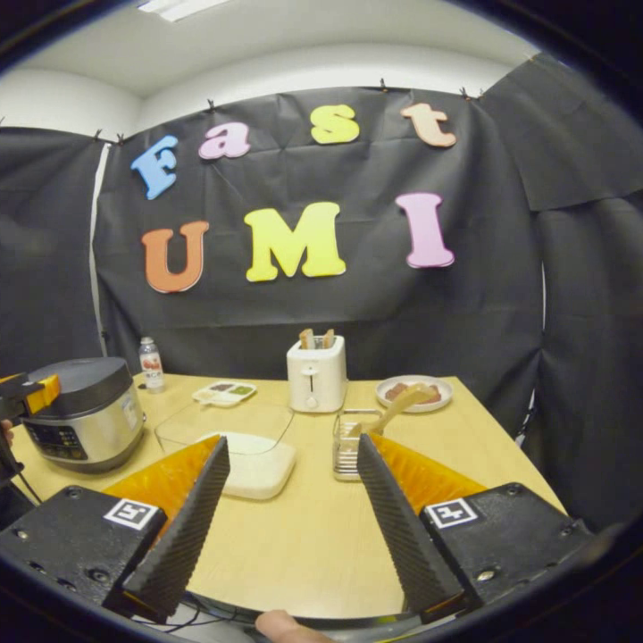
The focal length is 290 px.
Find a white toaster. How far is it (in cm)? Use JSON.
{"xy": [316, 374], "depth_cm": 63.8}
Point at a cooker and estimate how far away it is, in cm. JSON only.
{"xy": [86, 421], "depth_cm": 34.7}
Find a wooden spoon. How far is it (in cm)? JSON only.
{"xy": [396, 406], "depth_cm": 36.1}
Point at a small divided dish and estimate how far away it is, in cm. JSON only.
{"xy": [224, 391], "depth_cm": 82.6}
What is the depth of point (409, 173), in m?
0.832
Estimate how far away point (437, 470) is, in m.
0.096
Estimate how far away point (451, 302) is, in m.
0.840
